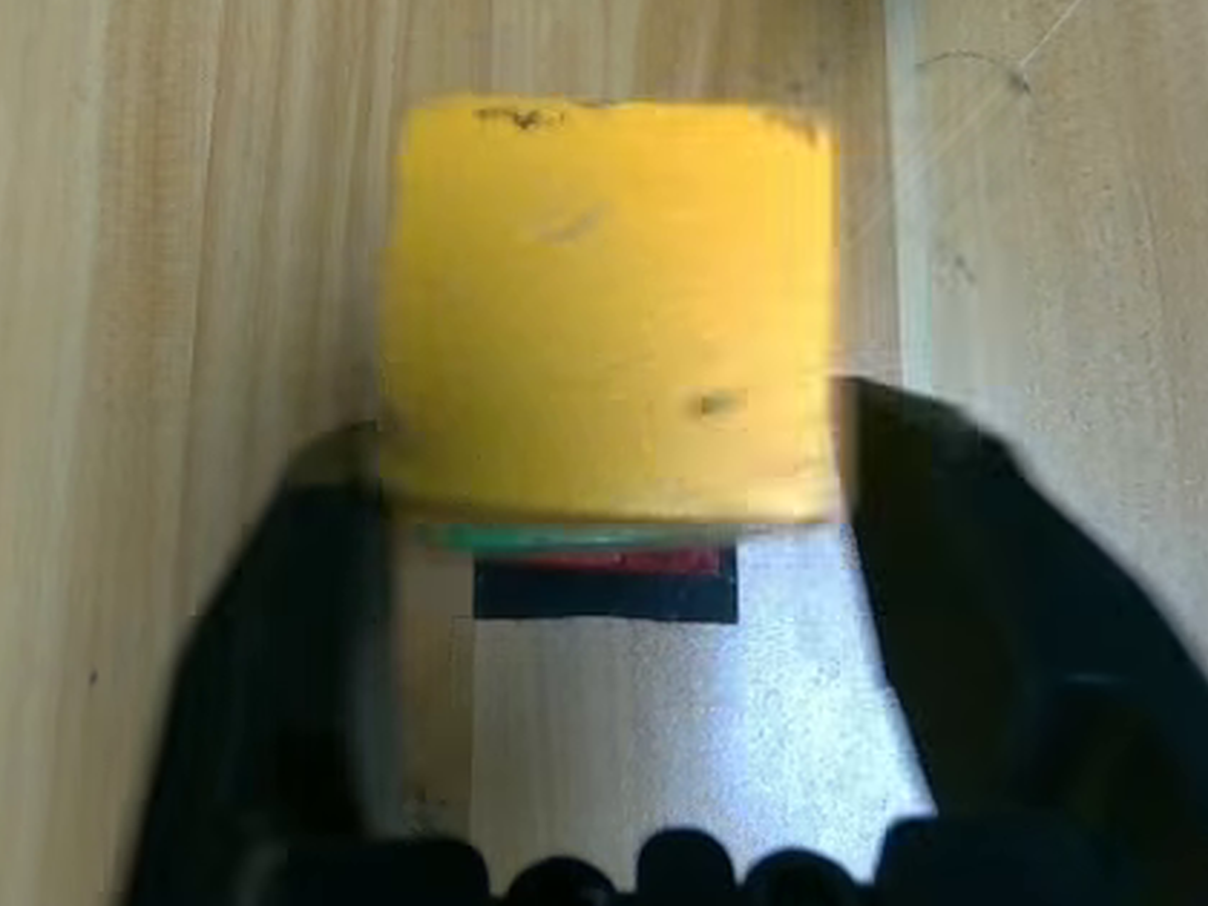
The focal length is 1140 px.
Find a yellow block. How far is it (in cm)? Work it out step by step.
Location: (608, 286)
Edge pixels: (606, 519), (613, 108)
Apparent size = √((613 - 606)² + (519 - 108)²) = 411 px
Real size ≈ 3.8 cm
Depth = focal length · real size / apparent size = 1140 · 3.8 / 411 = 10.5 cm
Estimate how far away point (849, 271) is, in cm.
22.5
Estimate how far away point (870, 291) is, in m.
0.22
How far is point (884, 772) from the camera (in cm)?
20.6
